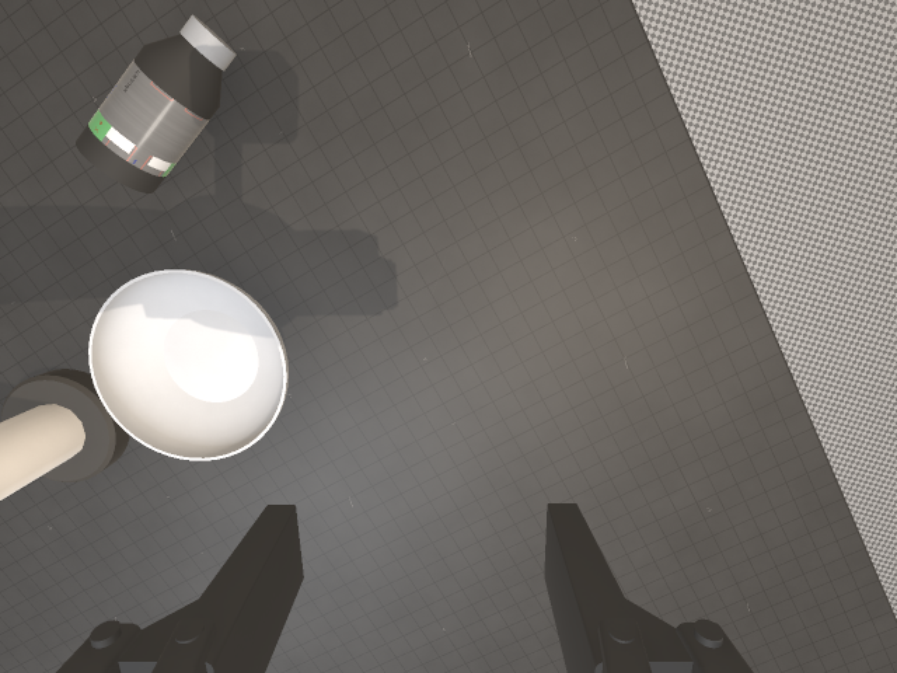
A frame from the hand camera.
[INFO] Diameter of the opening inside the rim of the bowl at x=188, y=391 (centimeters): 14 centimeters
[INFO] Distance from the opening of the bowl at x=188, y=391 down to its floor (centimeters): 3 centimeters
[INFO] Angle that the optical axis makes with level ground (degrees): 77°
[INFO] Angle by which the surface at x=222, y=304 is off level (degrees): 28°
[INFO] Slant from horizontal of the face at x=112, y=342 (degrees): 55°
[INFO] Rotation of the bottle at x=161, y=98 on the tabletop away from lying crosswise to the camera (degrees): 46°
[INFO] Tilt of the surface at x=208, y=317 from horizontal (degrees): 1°
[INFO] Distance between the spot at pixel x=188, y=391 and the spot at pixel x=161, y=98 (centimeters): 21 centimeters
